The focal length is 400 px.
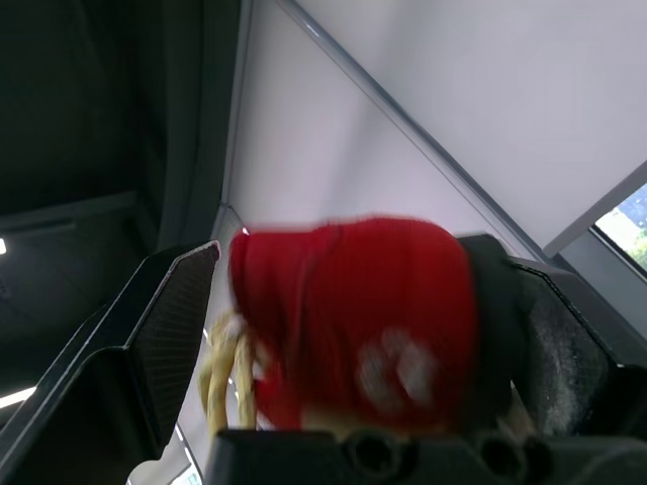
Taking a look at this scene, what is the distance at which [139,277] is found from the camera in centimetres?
7.6

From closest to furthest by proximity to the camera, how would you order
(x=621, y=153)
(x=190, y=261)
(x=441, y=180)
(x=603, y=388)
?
(x=603, y=388) → (x=190, y=261) → (x=621, y=153) → (x=441, y=180)

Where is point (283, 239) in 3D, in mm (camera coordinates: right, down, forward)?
(-10, -1, 94)

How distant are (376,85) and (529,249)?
0.574 metres

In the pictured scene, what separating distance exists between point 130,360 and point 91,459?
0.053ft

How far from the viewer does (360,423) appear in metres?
0.083

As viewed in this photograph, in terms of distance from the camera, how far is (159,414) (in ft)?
0.232

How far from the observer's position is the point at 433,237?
0.296 feet

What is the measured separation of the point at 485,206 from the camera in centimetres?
91.0

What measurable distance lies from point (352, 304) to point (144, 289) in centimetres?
4.1

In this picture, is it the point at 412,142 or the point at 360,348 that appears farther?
the point at 412,142

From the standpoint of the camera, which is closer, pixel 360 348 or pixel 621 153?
pixel 360 348

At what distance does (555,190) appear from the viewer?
80.1 cm

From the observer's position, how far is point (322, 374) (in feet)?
0.276

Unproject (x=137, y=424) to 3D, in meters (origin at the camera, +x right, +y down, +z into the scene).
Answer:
(-0.033, 0.032, 0.069)

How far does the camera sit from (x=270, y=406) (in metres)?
0.092

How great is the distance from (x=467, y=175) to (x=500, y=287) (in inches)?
35.89
